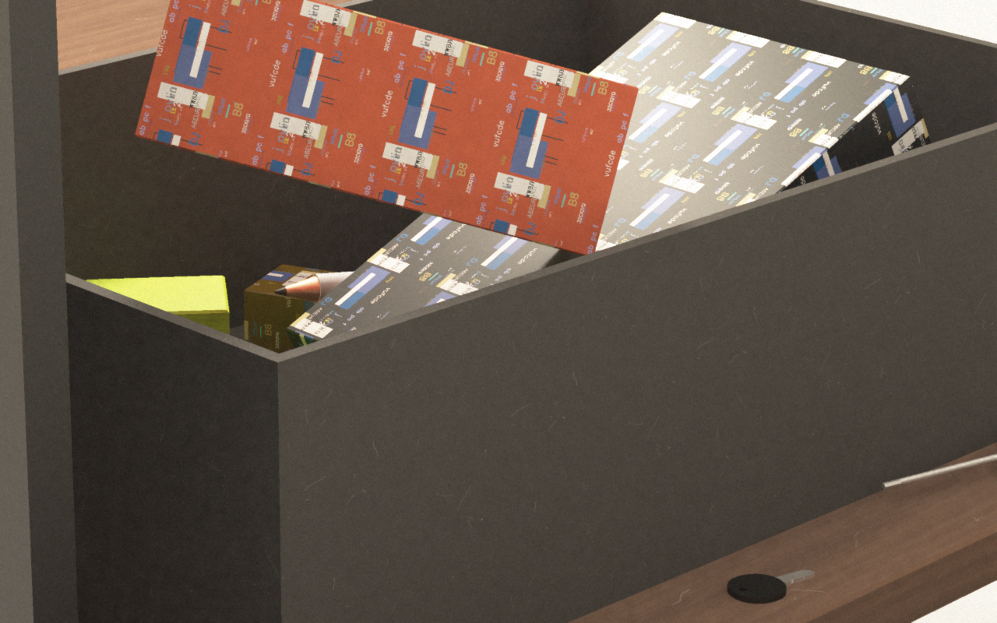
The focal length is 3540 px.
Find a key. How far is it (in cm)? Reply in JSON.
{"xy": [764, 586], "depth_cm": 163.0}
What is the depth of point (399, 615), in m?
1.517
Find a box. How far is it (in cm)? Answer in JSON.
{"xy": [391, 115], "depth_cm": 160.9}
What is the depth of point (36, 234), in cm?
119.6
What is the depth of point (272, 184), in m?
1.948
